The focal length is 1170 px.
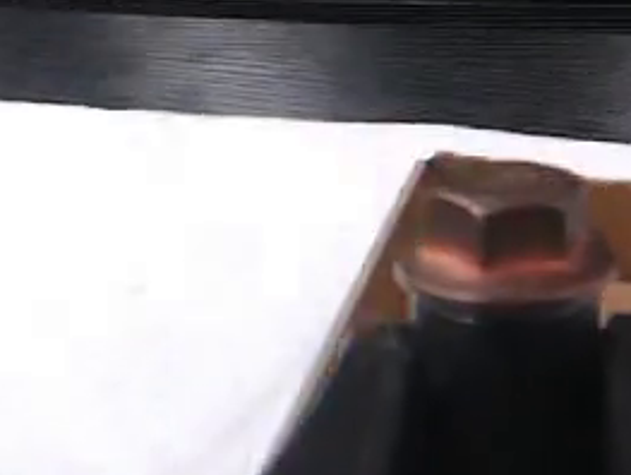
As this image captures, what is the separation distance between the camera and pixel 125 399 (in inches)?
13.70

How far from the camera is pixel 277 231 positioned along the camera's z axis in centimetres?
36.5

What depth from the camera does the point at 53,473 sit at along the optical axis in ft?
1.13

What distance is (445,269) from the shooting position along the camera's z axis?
106mm

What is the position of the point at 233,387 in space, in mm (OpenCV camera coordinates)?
(-22, 41, 341)

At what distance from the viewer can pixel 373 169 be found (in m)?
0.37

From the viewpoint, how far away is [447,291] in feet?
0.34

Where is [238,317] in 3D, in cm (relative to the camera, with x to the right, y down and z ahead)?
(-2.1, 2.3, 35.2)

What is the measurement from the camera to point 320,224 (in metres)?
0.36

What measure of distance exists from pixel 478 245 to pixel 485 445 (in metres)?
0.02

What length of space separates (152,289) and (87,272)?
0.080 ft

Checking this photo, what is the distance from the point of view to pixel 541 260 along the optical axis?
0.339ft

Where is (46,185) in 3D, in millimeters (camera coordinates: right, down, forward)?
(-87, -18, 407)

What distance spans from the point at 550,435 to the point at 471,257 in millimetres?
18

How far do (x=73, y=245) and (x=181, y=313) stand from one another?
0.05 m

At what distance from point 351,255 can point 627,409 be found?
252 millimetres

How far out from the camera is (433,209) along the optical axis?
0.352 feet

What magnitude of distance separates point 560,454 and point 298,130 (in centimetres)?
28.8
